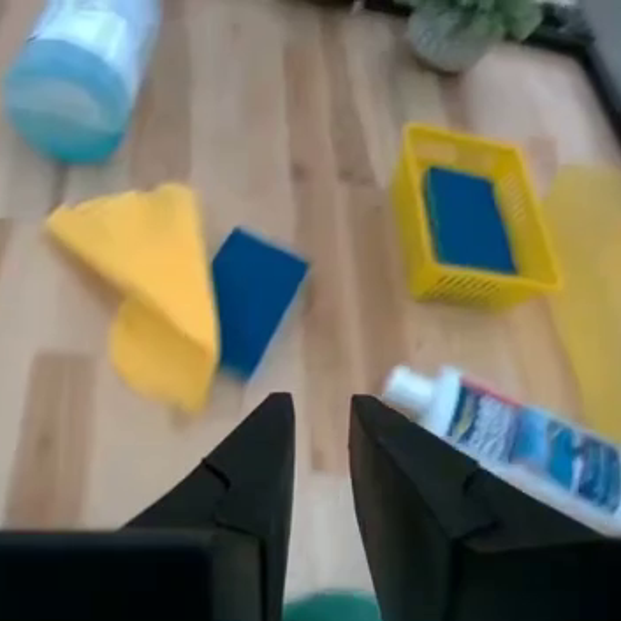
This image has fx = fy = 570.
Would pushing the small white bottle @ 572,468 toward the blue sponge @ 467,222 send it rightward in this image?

No.

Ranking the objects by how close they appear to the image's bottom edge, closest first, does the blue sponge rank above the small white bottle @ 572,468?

No.

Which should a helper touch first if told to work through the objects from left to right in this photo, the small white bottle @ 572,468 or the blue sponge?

The blue sponge.

